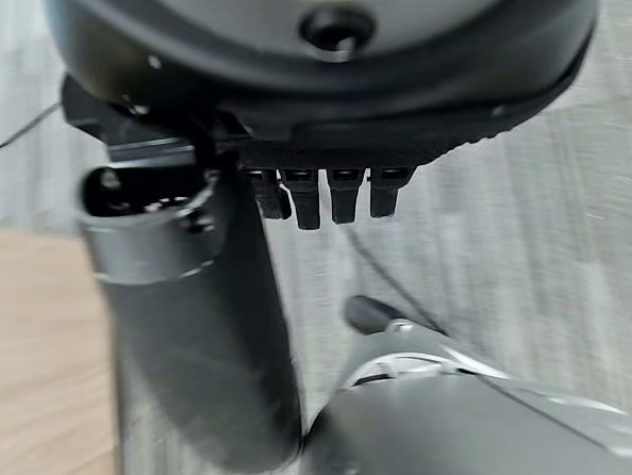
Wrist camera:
1. Let me know the depth of point (398, 315).
Approximately 54.9cm.
2. What's the spatial distance between point (316, 441) and point (38, 214)?
Approximately 87.3cm.
3. depth of point (38, 214)
Approximately 71.0cm.
4. I want to know how far point (481, 379) is from point (265, 202).
Approximately 11.4cm.
5. What is the direct line distance between point (398, 315) and point (0, 453)?
Approximately 67.9cm.
